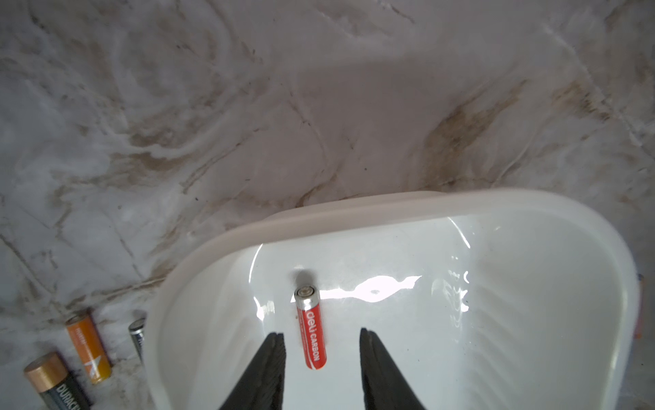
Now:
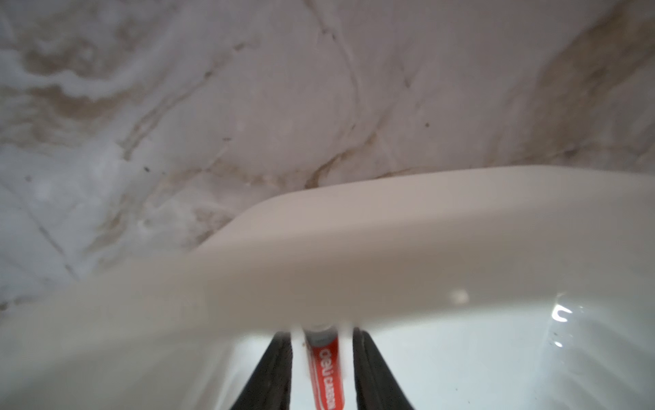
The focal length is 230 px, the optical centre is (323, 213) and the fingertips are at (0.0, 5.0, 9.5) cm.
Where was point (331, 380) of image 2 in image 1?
[315, 336]
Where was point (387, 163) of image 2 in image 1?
[344, 191]
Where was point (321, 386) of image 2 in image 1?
[309, 341]
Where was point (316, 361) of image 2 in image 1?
[304, 323]
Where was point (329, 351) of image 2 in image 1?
[313, 313]
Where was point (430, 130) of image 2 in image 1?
[367, 172]
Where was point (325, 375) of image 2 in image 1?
[311, 332]
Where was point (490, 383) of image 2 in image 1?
[432, 344]
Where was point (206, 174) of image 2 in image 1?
[234, 201]
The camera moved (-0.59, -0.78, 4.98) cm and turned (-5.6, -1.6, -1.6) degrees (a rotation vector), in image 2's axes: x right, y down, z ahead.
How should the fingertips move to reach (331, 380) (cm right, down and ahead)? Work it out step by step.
Match in image 1: (315, 336)
Lens distortion: small
With the camera's turn undone = (315, 336) rotated by (5.6, 1.6, 1.6) degrees = (319, 308)
Disparity in y = 308 - 380 = -72 px
Pixels from centre = 308 - 213 = 95 px
Depth = (focal length · move down - pixels from centre · move ahead) / disparity = (230 · (-0.78) - 95 · 4.98) / (-72) = (-179.4 - 473.1) / (-72) = -652.5 / (-72) = 9.1 cm
Right of the camera ≈ 0.3 cm
Down from the camera ≈ 6.1 cm
From the fingertips = (right, down, depth) - fingertips = (0.3, 6.1, 9.1) - (0.0, 5.0, 9.5) = (0.3, 1.1, -0.4) cm
Between the fingers? yes
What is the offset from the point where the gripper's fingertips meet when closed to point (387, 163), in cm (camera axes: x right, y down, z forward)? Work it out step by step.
Match in image 1: (344, 191)
Lens distortion: small
With the camera's turn undone = (344, 191) rotated by (5.6, 1.6, 1.6) degrees = (352, 169)
Disparity in x = 352 - 387 = -35 px
Pixels from centre = 352 - 323 = 29 px
Depth = (focal length · move right - pixels from centre · move ahead) / disparity = (230 · (-0.59) - 29 · 4.98) / (-35) = (-135.7 - 144.42) / (-35) = -280.12 / (-35) = 8.0 cm
Right of the camera = (x - centre x) · depth / focal length = (387 - 323) · 8.0 / 230 = 2.2 cm
Down from the camera = (y - centre y) · depth / focal length = (163 - 213) · 8.0 / 230 = -1.7 cm
From the fingertips = (right, down, depth) - fingertips = (2.2, -1.7, 8.0) - (0.0, 5.0, 9.5) = (2.2, -6.7, -1.5) cm
Between the fingers? no
